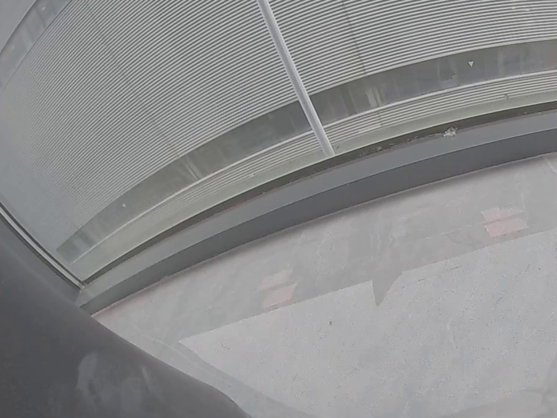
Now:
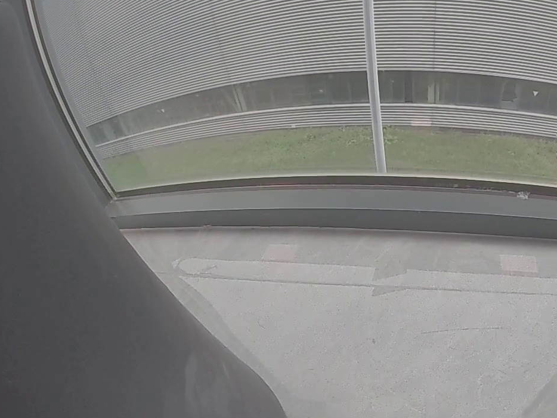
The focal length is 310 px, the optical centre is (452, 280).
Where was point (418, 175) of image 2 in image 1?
[341, 152]
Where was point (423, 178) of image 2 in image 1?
[346, 153]
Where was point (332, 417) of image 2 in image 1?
[305, 412]
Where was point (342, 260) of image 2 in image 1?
[288, 258]
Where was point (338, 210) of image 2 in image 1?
[272, 212]
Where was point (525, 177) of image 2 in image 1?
[447, 115]
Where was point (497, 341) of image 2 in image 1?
[459, 280]
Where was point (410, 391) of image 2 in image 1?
[377, 360]
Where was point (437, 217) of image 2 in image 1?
[368, 183]
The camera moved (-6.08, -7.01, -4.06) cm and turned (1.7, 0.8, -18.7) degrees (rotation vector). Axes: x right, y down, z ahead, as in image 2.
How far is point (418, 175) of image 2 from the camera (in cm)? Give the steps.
Match in image 1: (341, 152)
Lens distortion: too large to triangulate
Estimated depth ≈ 55.3 cm
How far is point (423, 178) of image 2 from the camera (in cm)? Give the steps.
Match in image 1: (346, 153)
Lens distortion: too large to triangulate
Estimated depth ≈ 55.3 cm
